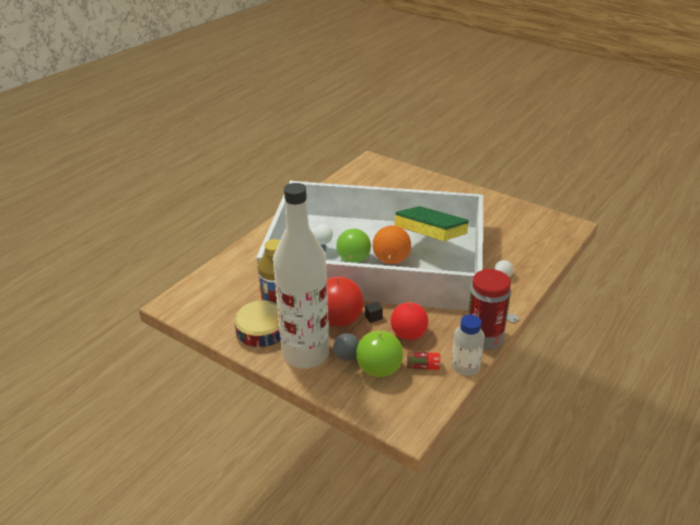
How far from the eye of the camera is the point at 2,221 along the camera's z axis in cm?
263.2

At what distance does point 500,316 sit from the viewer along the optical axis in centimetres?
108.9

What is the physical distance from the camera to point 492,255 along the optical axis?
133.8cm

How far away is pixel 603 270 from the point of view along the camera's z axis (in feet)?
7.72

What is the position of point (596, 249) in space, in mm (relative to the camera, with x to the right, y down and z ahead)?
(848, -43, 2449)

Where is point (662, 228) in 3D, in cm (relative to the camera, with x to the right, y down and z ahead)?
(111.9, -12.4, 255.2)

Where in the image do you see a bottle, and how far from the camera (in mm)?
[301,287], 1009 mm

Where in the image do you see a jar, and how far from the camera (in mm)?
(490, 304), 1071 mm

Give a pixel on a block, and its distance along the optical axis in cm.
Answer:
[373, 312], 117.6 cm

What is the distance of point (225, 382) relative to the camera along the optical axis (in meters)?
1.97

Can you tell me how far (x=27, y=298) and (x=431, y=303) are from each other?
61.99 inches

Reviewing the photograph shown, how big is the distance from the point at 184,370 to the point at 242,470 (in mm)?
399

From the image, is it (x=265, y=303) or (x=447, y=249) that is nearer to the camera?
(x=265, y=303)

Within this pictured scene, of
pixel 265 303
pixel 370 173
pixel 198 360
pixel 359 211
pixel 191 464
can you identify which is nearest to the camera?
pixel 265 303

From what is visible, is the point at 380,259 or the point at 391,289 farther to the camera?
the point at 380,259

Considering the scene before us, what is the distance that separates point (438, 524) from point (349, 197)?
77.3 cm

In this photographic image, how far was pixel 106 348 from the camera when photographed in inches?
81.91

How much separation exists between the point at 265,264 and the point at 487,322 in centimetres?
36.5

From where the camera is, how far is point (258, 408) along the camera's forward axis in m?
1.89

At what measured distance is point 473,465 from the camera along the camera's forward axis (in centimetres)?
173.5

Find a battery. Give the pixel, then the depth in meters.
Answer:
[422,360], 1.084 meters
